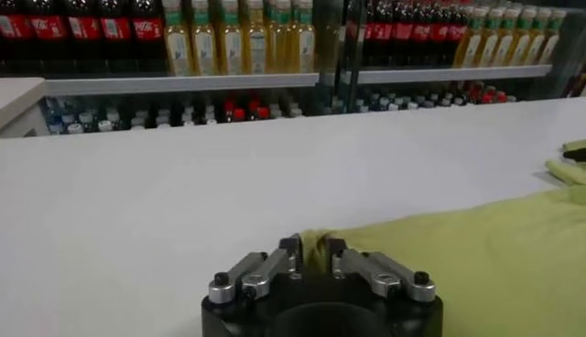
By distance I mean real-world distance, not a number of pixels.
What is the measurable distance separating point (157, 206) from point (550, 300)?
29.8cm

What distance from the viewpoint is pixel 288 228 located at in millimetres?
246

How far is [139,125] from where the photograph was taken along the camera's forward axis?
0.893 metres

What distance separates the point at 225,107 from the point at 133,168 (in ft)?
2.302

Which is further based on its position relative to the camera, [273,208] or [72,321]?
[273,208]

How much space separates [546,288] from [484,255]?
39 millimetres

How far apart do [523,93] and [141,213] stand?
1.606 m

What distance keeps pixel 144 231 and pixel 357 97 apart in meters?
1.078

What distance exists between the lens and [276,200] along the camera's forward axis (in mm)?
276

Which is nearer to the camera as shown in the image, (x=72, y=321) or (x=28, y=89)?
(x=72, y=321)

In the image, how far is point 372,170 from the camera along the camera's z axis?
12.94 inches

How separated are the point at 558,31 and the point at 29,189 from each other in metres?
1.593

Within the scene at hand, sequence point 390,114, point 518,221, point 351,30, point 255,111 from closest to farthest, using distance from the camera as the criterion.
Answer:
point 518,221 < point 390,114 < point 351,30 < point 255,111

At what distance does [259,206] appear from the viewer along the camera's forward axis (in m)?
0.267

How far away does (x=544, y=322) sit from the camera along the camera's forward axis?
18.3 centimetres

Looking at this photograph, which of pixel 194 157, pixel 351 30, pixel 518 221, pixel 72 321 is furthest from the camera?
pixel 351 30

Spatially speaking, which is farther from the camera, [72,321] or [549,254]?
[549,254]

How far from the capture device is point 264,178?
0.999 ft

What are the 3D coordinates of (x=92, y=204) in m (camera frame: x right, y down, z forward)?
(-0.171, 0.027, 0.255)

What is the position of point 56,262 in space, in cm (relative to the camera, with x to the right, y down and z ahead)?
(-16.2, 6.1, 20.4)

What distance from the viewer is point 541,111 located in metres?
0.529

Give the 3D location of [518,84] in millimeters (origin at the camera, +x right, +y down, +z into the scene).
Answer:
(994, -390, 1318)

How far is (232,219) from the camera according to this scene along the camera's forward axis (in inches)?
9.89
